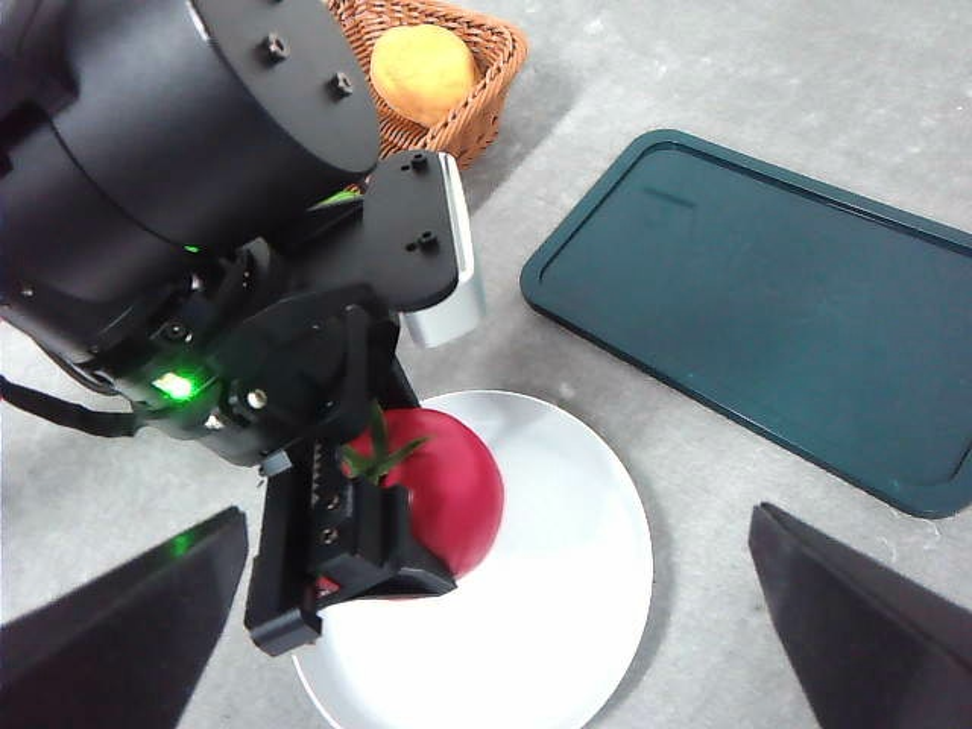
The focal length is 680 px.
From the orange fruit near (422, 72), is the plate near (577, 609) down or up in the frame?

Down

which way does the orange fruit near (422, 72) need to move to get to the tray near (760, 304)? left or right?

Right

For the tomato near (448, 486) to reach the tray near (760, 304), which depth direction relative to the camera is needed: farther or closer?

Farther

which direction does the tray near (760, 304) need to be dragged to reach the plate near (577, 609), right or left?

Left

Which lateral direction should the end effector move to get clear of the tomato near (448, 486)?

Right

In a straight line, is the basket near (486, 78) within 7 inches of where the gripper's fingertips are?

No

